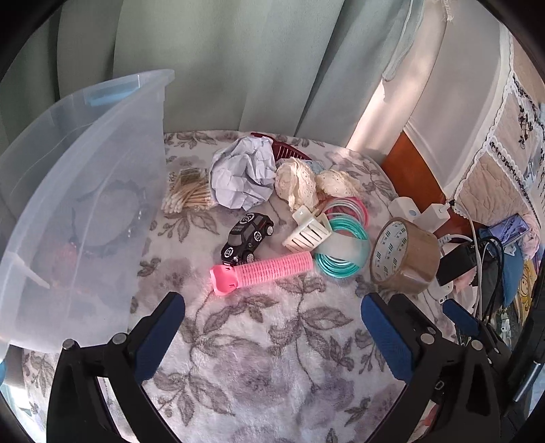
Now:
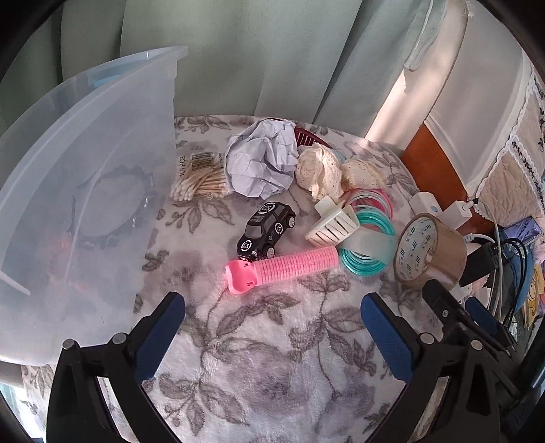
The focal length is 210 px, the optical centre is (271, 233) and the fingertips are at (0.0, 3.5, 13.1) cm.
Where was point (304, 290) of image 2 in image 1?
[282, 292]
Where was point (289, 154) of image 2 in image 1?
[266, 168]
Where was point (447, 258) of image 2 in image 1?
[419, 259]
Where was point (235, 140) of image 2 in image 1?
[218, 158]
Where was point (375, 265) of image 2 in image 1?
[350, 268]
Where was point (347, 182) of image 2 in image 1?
[323, 192]
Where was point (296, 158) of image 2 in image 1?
[274, 172]
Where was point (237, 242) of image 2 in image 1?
[221, 250]
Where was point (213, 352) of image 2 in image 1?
[200, 347]
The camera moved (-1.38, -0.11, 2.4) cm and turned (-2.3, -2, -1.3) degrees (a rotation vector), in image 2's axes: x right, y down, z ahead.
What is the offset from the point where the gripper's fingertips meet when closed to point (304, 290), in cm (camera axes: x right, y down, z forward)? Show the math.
Match in image 1: (282, 292)
Lens distortion: small
Corrected for the turn = (282, 292) rotated by (2.3, 2, 1.3) degrees = (288, 283)
Shift in x = 288 − 304 = -16 px
Pixels from centre = 288 − 271 = 17 px
Depth = (focal length × move right − pixels from centre × move ahead) ÷ shift = (210 × (-1.38) − 17 × 2.4) ÷ (-16) = (-289.8 − 40.8) ÷ (-16) = -330.6 ÷ (-16) = 20.7 cm
Right of the camera ≈ 3.4 cm
Down from the camera ≈ 5.9 cm
Offset = (right, down, depth) − fingertips = (3.4, 5.9, 20.7) − (0.0, 3.5, 13.1) = (3.4, 2.4, 7.6) cm
Would the fingertips close on that exact spot? no
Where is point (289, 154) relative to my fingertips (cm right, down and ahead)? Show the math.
Match in image 1: (266, 168)
Lens distortion: small
Corrected for the turn = (266, 168) rotated by (2.3, 2, 1.3) degrees = (275, 159)
Shift in x = 275 − 289 = -14 px
Pixels from centre = 275 − 271 = 4 px
Depth = (focal length × move right − pixels from centre × move ahead) ÷ shift = (210 × (-1.38) − 4 × 2.4) ÷ (-14) = (-289.8 − 9.6) ÷ (-14) = -299.4 ÷ (-14) = 21.4 cm
Right of the camera ≈ 1.9 cm
Down from the camera ≈ -8.5 cm
Offset = (right, down, depth) − fingertips = (1.9, -8.5, 21.4) − (0.0, 3.5, 13.1) = (1.9, -12.0, 8.3) cm
Would the fingertips close on that exact spot? no
